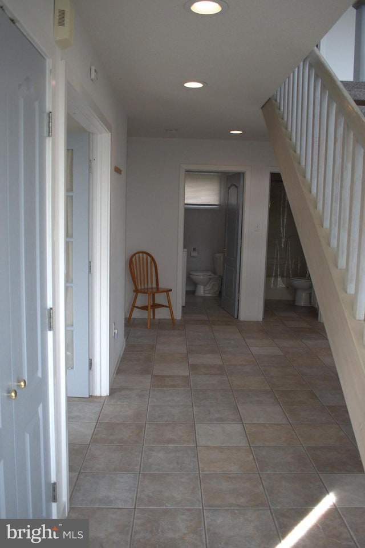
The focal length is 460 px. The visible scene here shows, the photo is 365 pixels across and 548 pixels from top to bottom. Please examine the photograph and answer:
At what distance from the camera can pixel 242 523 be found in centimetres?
224

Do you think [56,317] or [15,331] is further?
[56,317]

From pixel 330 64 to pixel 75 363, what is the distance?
3.30 m

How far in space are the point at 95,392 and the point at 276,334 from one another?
9.42 ft

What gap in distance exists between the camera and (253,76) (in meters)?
3.23

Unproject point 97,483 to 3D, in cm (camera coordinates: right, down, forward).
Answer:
(-47, 117, 254)

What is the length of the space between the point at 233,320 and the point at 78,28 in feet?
15.7

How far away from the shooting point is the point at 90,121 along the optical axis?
302 centimetres

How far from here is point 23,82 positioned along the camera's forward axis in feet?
5.05

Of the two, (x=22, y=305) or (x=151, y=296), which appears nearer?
(x=22, y=305)

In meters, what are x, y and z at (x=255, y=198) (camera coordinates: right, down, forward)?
(1.02, -1.05, 6.38)

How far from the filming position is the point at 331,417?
11.4ft

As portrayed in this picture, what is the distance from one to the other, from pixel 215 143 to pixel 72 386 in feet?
13.0

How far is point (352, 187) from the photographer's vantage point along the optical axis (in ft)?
6.49

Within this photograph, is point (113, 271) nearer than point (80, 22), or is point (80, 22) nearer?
point (80, 22)

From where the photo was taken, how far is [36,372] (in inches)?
70.9

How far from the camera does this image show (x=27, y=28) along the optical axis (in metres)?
1.52

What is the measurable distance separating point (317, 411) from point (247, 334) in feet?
7.43

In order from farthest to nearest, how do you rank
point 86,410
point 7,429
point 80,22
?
point 86,410, point 80,22, point 7,429

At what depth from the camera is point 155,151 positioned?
6.24 metres

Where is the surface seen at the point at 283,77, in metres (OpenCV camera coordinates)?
(0.71, -1.39, 3.24)

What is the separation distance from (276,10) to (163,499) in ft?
8.27

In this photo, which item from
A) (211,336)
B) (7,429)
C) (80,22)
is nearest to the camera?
(7,429)
